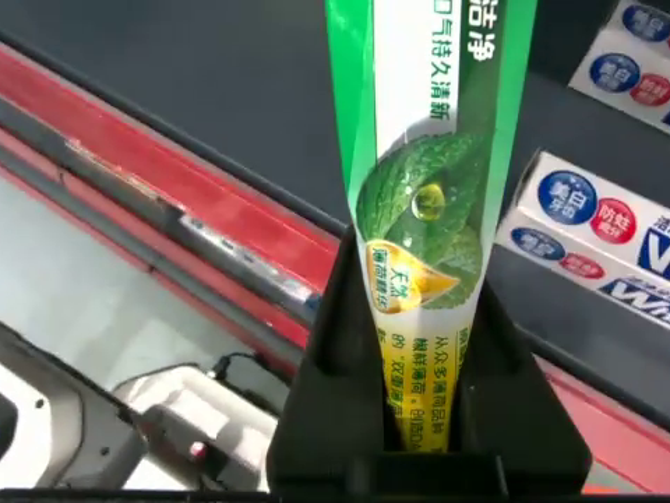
The picture puts the spot at pixel column 591, row 329 at a depth of 22 centimetres.
Between the spot at pixel column 110, row 329 and the spot at pixel column 328, row 182, the distance is 107 centimetres.
The spot at pixel column 110, row 329 is farther from the camera than the spot at pixel column 67, row 424 by 81 centimetres.
In this photo, of the spot at pixel column 656, row 330 and the spot at pixel column 126, row 365, the one closer to the camera is the spot at pixel column 656, row 330.
The real-world distance between the spot at pixel column 656, row 330 and the spot at pixel column 126, row 365 is approximately 115 centimetres.
Along the camera's viewing axis, the spot at pixel column 168, row 350 is 112 centimetres out.
